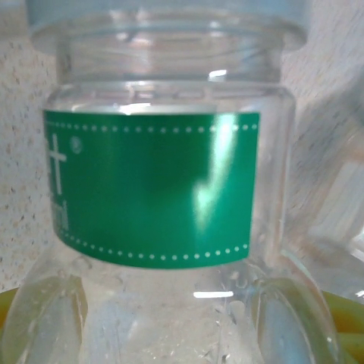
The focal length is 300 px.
As the crow flies, the surface at [309, 220] to the surface at [278, 297] is 6.8 in.
In this image, the depth of the surface at [296, 40] is roughly 10.4 in.
From where the picture was taken, the surface at [353, 184] is about 9.7 in away.
The direct distance between the surface at [21, 138] and the surface at [353, 184] works out to 10.4 in.
Depth comparison of the surface at [21, 138] and the surface at [278, 297]: the farther is the surface at [21, 138].
The range from the camera to the surface at [5, 69] is 8.9 in.
The camera sees the surface at [306, 268] at a depth of 9.0 in.
